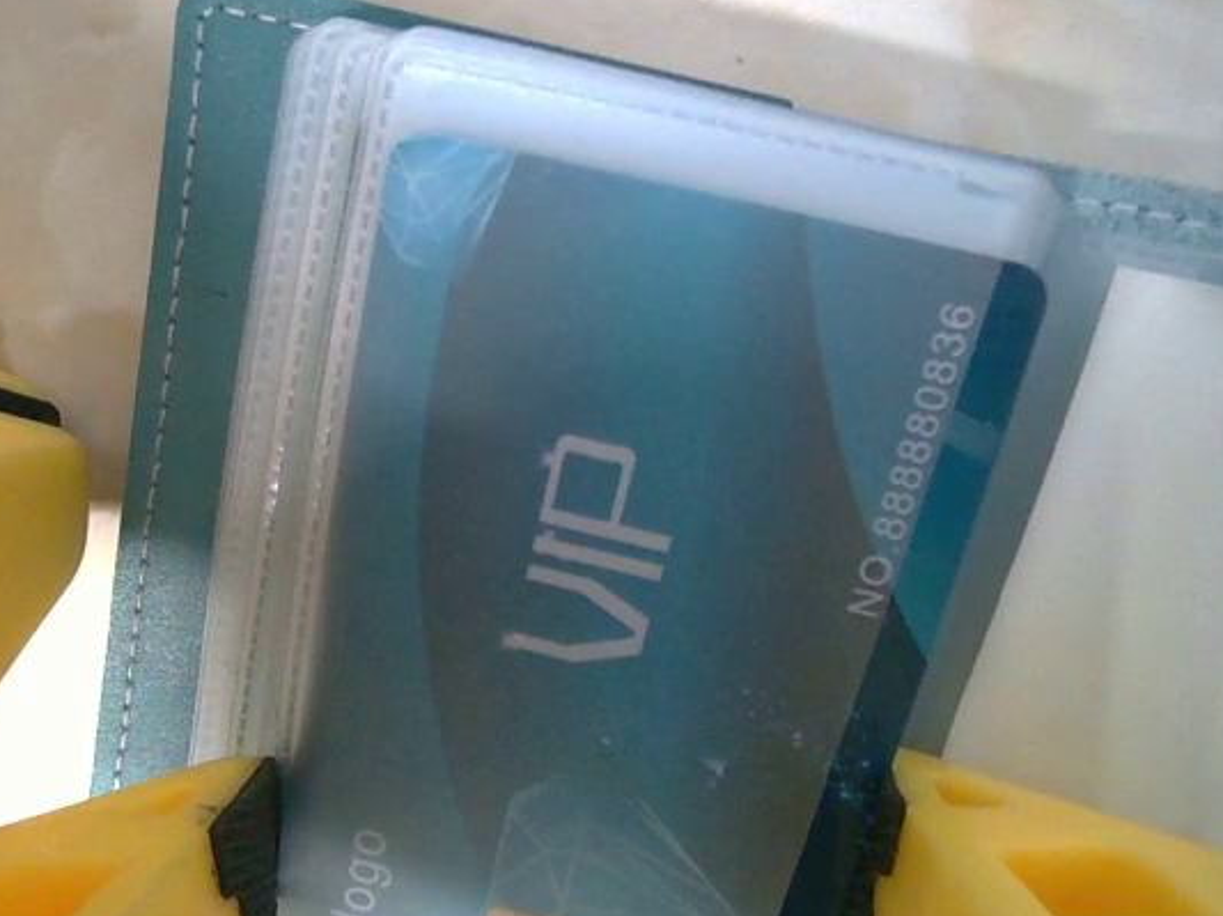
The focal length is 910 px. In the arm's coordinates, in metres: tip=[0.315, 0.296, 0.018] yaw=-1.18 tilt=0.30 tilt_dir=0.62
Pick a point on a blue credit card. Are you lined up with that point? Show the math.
Blue credit card: pixel (671, 435)
Where the gripper would land: (557, 798)
Offset right in the image ≈ 0.011 m
Offset up in the image ≈ 0.040 m
Image right, in the arm's axes = (cos(yaw), sin(yaw)) = (cos(-1.18), sin(-1.18)) = (0.381, -0.925)
Image up, in the arm's axes = (-sin(yaw), cos(yaw)) = (0.925, 0.381)
Move = offset right · image right + offset up · image up = 0.011 · (0.381, -0.925) + 0.040 · (0.925, 0.381) = (0.041, 0.005) m
Target = tip + move = (0.315, 0.296) + (0.041, 0.005) = (0.356, 0.301) m
Distance to move = √(0.041² + 0.005²) = 0.041 m
Lined up (within 0.02 m)? 0.041 ≥ 0.02, so no
